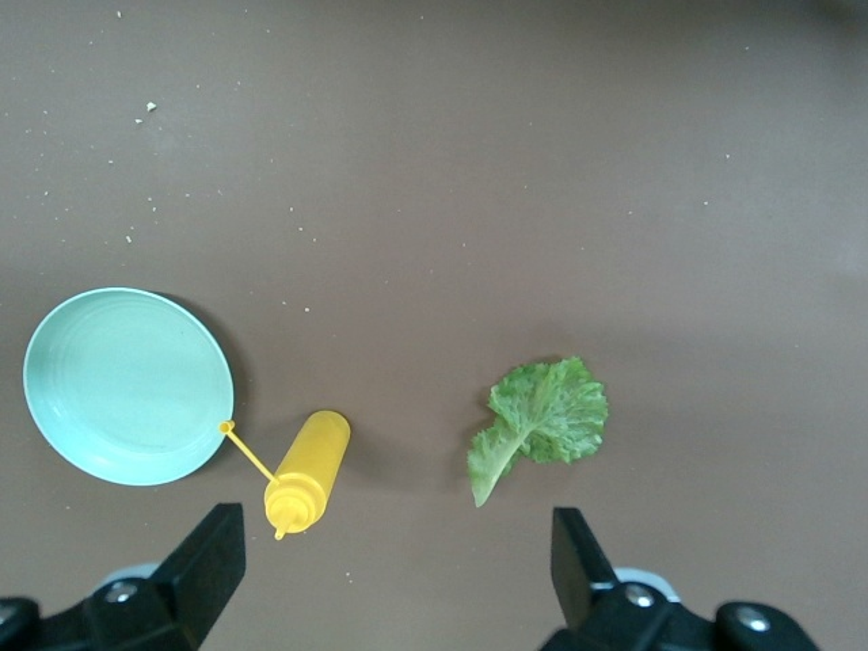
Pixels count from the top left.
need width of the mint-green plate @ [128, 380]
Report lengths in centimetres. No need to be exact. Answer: 19 cm
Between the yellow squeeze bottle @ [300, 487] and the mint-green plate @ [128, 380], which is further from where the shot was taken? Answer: the mint-green plate
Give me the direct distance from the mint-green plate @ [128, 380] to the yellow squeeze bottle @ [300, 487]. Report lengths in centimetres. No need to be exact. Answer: 25 cm
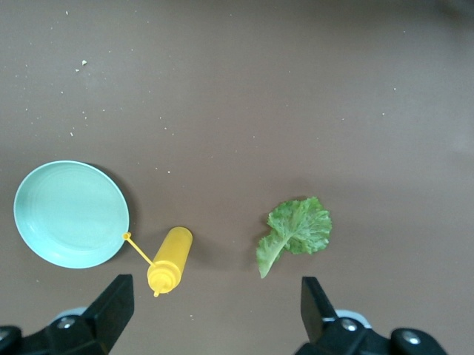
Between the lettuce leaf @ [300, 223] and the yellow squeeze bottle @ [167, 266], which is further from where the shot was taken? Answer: the lettuce leaf
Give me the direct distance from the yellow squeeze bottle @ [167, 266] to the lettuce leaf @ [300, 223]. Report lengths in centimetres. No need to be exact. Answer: 25 cm
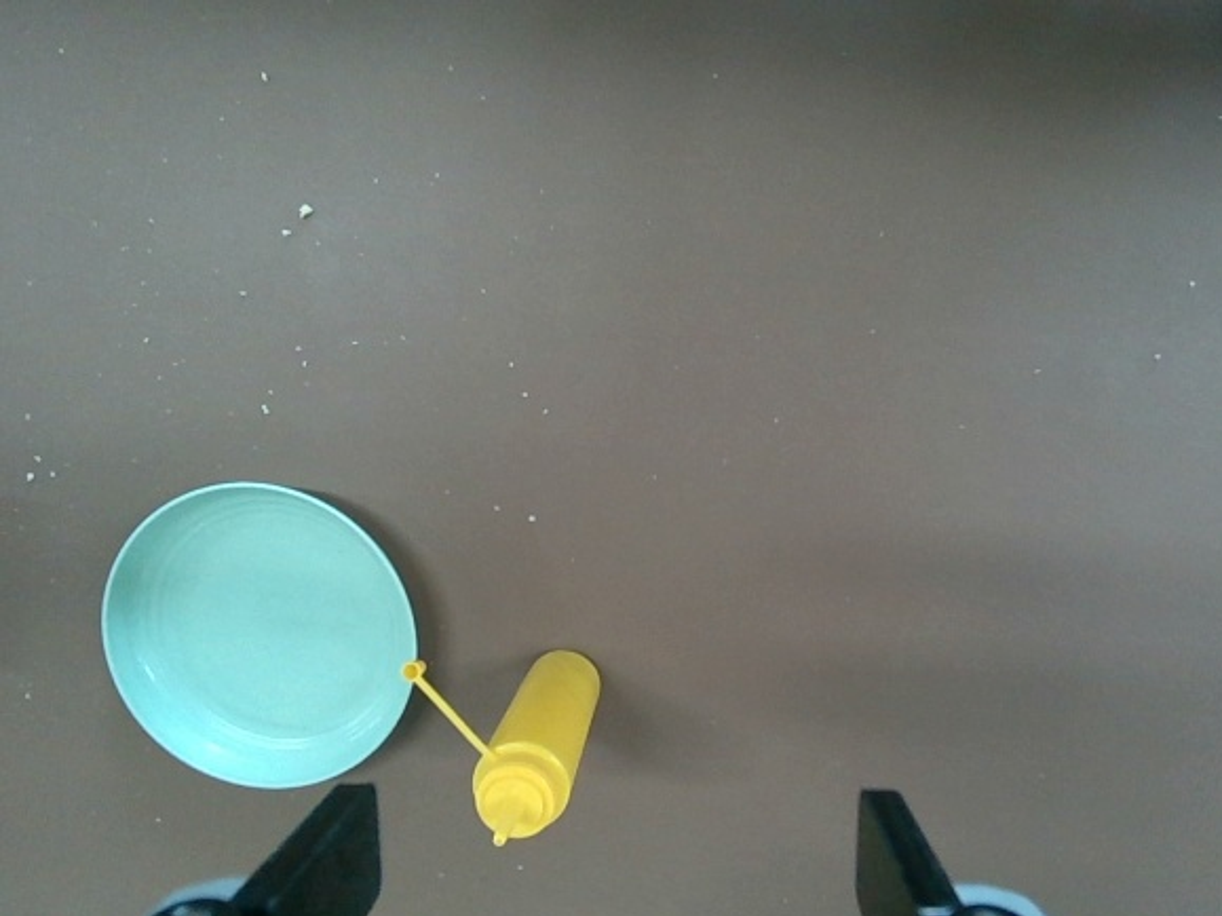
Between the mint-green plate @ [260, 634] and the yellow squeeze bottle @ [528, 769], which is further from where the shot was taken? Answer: the mint-green plate
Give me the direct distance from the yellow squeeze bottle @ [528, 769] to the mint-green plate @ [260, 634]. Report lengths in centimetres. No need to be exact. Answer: 24 cm
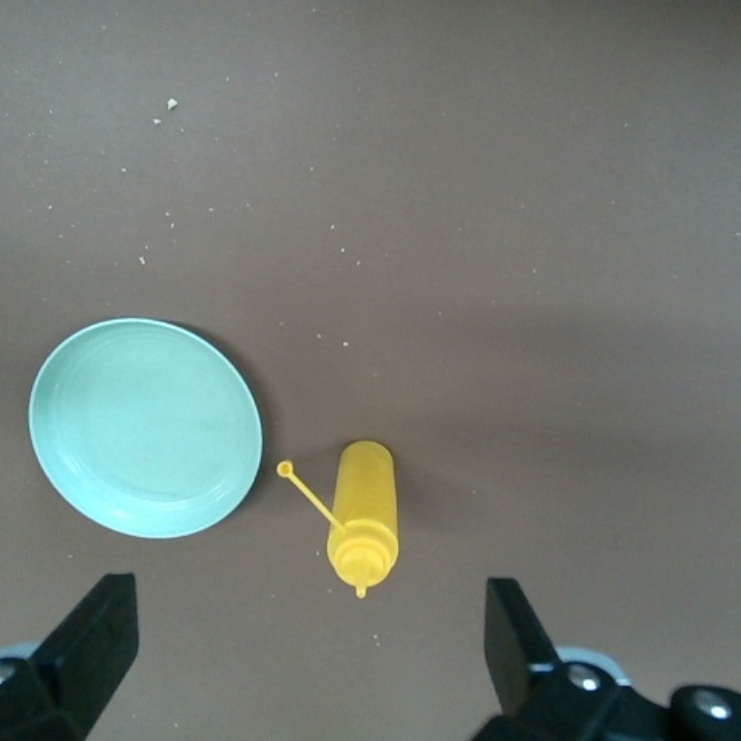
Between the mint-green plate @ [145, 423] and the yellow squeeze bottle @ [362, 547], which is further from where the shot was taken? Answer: the mint-green plate
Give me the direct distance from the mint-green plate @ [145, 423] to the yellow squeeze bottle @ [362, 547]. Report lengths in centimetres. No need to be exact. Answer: 24 cm
